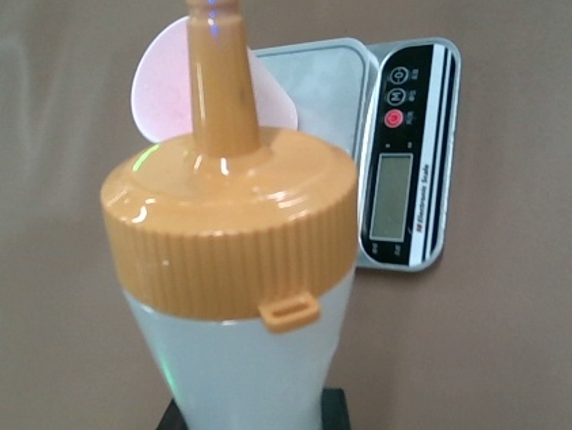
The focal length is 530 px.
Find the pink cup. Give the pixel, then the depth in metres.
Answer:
(166,89), 0.300 metres

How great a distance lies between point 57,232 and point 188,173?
46.7 centimetres

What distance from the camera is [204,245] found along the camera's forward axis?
0.079 m

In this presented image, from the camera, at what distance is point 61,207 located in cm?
51.3

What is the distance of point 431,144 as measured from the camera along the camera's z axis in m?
0.317

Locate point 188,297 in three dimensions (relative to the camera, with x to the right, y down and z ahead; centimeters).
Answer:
(-1.6, 1.3, 8.4)

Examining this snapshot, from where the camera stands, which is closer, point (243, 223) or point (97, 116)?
point (243, 223)

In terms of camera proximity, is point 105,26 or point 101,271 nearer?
point 101,271

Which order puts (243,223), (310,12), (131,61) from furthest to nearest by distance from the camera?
(131,61)
(310,12)
(243,223)

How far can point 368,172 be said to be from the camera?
1.093 feet

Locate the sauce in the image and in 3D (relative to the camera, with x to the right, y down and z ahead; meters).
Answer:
(228, 240), at (-0.008, 0.004, 0.078)

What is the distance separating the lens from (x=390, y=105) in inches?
13.21

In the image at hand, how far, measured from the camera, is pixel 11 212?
21.75 inches

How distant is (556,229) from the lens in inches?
11.49

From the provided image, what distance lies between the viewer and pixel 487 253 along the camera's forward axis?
308 millimetres

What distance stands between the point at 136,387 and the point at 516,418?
28.6cm

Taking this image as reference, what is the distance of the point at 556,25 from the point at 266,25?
0.214 m

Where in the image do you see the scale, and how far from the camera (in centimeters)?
(404,170), 32.2 centimeters

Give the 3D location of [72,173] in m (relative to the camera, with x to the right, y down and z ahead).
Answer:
(-0.207, -0.040, 0.515)

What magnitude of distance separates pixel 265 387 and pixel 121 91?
456mm
